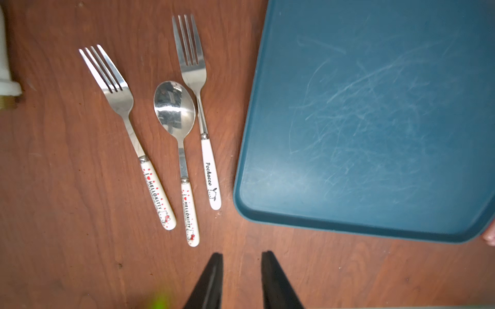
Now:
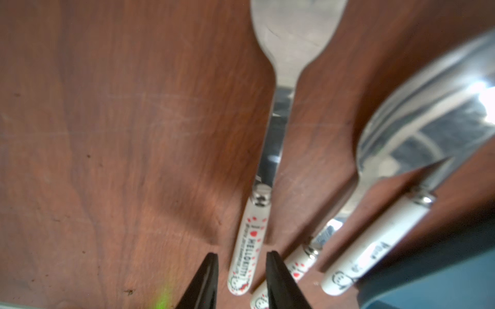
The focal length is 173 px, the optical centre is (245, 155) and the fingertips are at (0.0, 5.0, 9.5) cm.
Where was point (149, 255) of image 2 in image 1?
[120, 223]
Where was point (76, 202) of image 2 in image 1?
[78, 197]
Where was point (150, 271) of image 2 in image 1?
[124, 238]
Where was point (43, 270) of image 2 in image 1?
[68, 261]
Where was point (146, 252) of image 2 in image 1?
[117, 221]
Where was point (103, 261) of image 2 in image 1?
[98, 238]
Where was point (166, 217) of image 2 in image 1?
[118, 191]
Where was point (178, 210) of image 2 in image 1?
[121, 184]
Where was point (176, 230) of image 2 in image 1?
[126, 198]
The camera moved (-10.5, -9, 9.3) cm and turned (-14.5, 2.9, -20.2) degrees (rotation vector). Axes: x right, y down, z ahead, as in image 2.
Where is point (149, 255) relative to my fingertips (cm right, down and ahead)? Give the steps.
Same point in image 1: (120, 223)
Lens distortion: small
Without the rotation = (120, 223) rotated by (14.5, -2.9, 20.2) degrees = (102, 131)
Parallax in y = 131 - 255 = -124 px
Pixels from centre = 131 - 155 = -24 px
Depth = (focal length * move down - pixels from centre * move ahead) / parallax = (173 * (-9) - (-24) * 9.3) / (-124) = (-1557 - (-223.2)) / (-124) = -1333.8 / (-124) = 10.8 cm
Right of the camera: about -6.0 cm
Down from the camera: about 5.9 cm
Offset = (right, down, depth) - fingertips = (-6.0, 5.9, 10.8) - (0.0, 5.0, 9.5) = (-6.0, 0.9, 1.3) cm
Is that point where the fingertips would close? no
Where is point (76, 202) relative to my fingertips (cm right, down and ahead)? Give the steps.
Same point in image 1: (78, 197)
Lens distortion: small
Without the rotation = (78, 197) rotated by (14.5, -2.9, 20.2) degrees = (61, 89)
Parallax in y = 89 - 202 = -113 px
Pixels from centre = 89 - 155 = -66 px
Depth = (focal length * move down - pixels from centre * move ahead) / parallax = (173 * (-9) - (-66) * 9.3) / (-113) = (-1557 - (-613.8)) / (-113) = -943.2 / (-113) = 8.3 cm
Right of the camera: about -8.1 cm
Down from the camera: about 2.1 cm
Offset = (right, down, depth) - fingertips = (-8.1, 2.1, 8.3) - (0.0, 5.0, 9.5) = (-8.1, -2.9, -1.2) cm
Is that point where the fingertips would close? no
